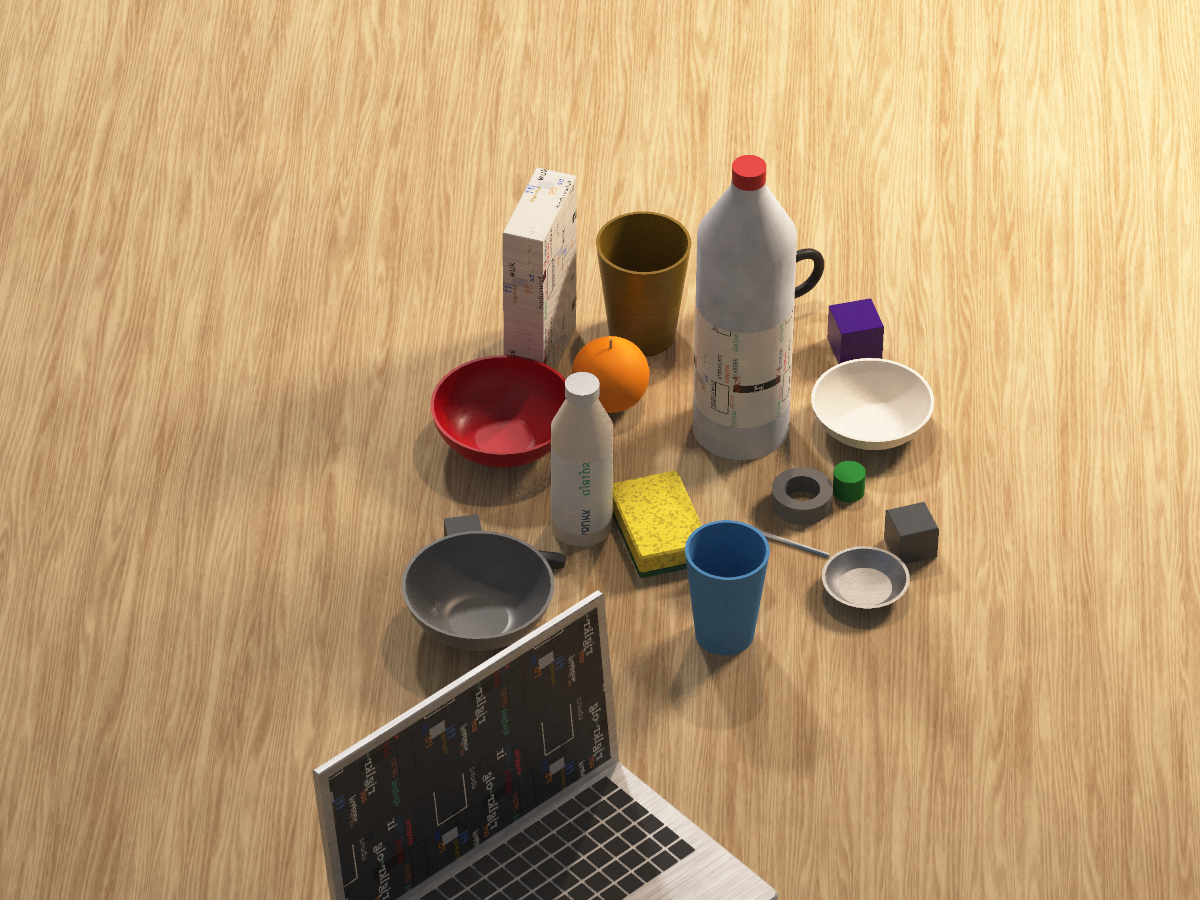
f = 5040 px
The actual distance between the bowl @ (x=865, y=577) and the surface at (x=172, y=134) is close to 2.9 ft.
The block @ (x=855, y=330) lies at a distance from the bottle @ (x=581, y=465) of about 1.2 ft.
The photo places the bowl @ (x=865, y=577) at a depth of 14.6 ft.
